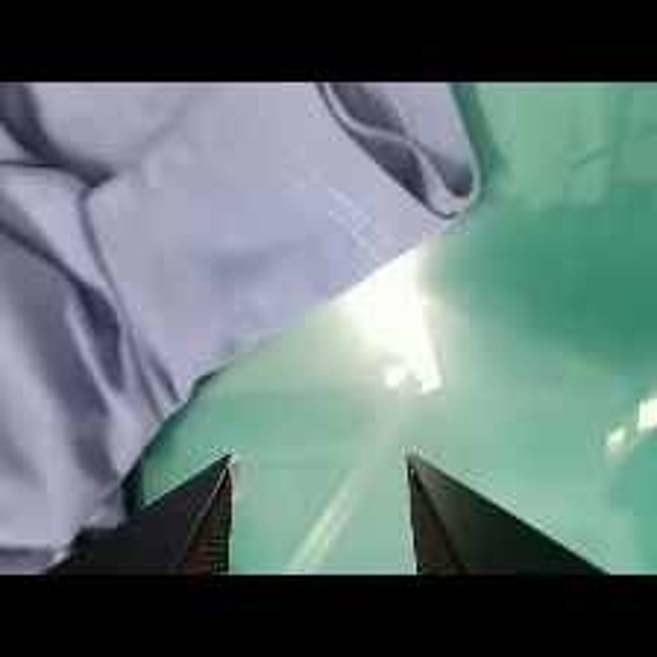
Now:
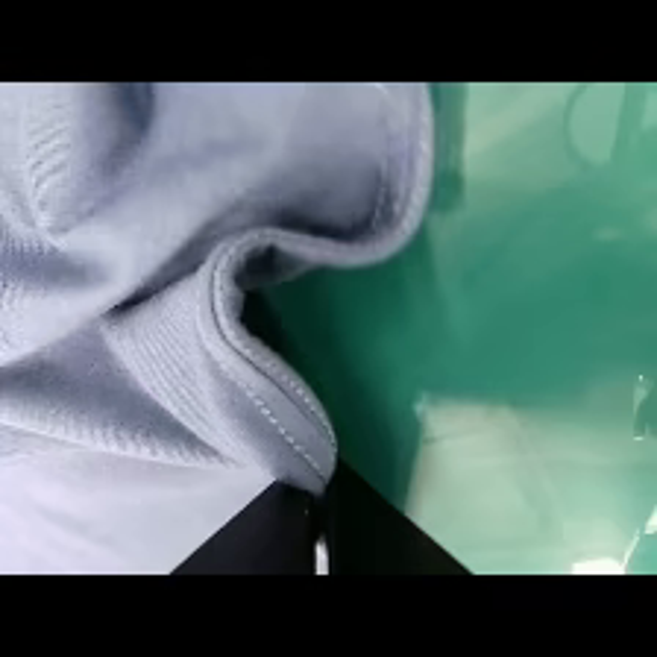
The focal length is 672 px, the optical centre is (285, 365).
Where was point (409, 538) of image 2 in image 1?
on the gripper
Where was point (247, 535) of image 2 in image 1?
on the gripper
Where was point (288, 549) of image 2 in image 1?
on the gripper
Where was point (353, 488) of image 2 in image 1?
on the gripper
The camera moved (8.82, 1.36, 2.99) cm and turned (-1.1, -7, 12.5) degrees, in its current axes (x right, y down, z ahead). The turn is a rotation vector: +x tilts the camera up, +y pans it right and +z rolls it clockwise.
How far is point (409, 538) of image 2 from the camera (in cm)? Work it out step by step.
In image 1: it moves with the camera, so can't triangulate
Depth by eye ≈ 11.7 cm
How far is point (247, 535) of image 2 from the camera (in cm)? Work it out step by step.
In image 1: it moves with the camera, so can't triangulate
Depth by eye ≈ 11.9 cm
